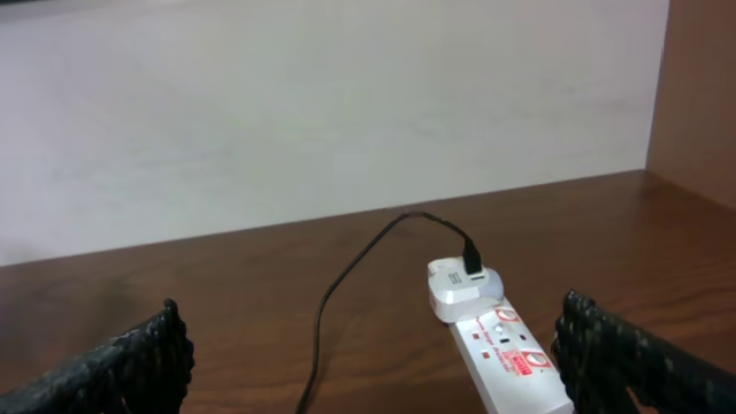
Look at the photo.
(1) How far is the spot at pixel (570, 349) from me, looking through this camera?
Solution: 9.1 centimeters
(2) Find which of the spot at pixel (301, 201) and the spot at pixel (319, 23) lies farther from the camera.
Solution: the spot at pixel (301, 201)
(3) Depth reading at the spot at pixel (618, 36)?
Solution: 56.8 centimeters
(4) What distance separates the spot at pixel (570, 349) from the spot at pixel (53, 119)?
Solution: 69.2 centimeters
